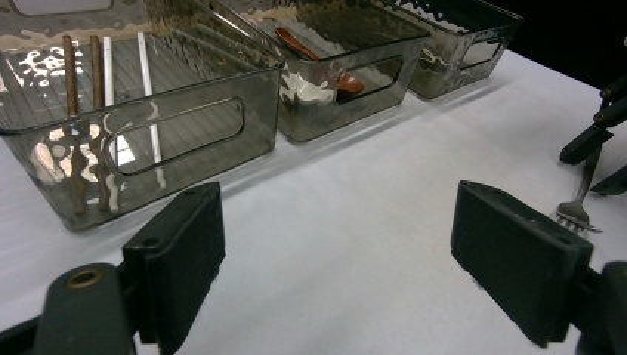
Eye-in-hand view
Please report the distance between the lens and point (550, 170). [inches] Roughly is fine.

Approx. 12 inches.

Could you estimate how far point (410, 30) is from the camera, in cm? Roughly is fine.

Approx. 31 centimeters.

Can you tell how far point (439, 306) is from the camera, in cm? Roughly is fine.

Approx. 19 centimeters.

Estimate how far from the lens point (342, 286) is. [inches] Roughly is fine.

Approx. 7 inches.

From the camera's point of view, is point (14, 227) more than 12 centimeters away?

Yep.

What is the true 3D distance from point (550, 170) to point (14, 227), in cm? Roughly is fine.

Approx. 42 centimeters.

